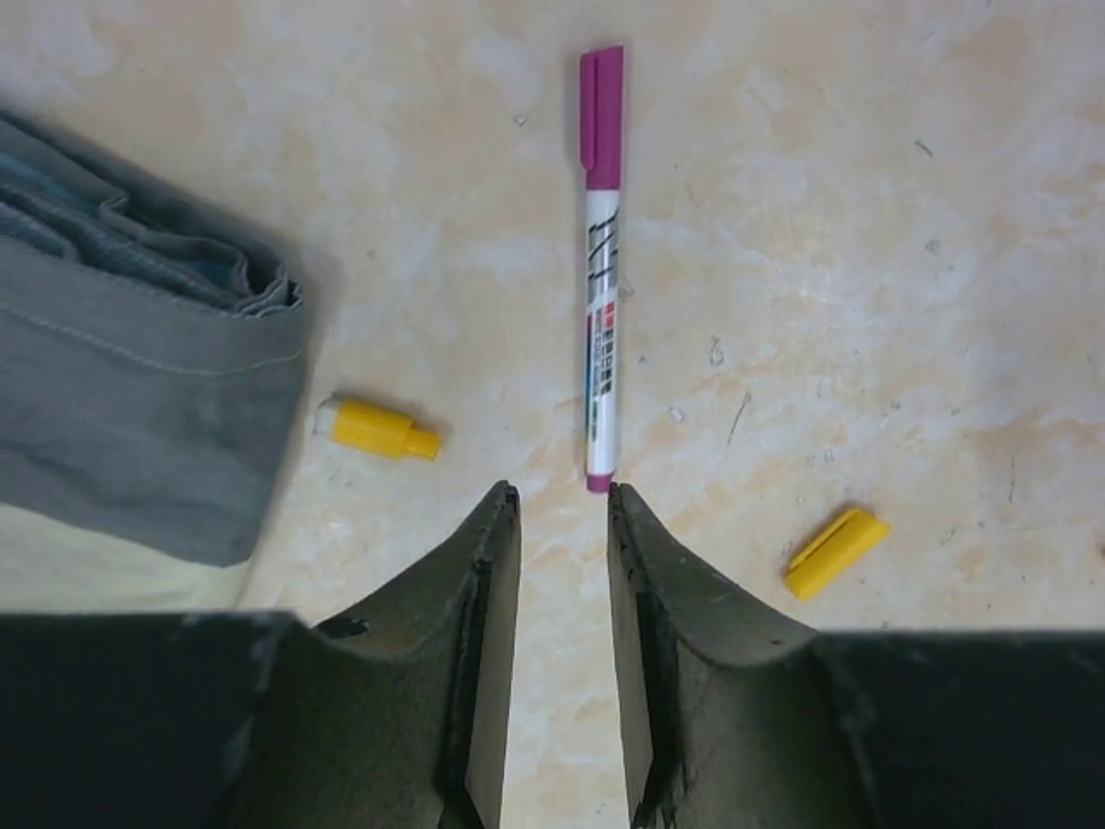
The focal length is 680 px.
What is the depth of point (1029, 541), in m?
0.25
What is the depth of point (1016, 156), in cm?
21.4
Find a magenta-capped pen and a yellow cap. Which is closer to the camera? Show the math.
Magenta-capped pen: at (599, 68), depth ~ 19.5 cm
Yellow cap: at (857, 531), depth ~ 24.0 cm
Comparison: 19.5 < 24.0
Closer to the camera: magenta-capped pen
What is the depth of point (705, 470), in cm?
24.2
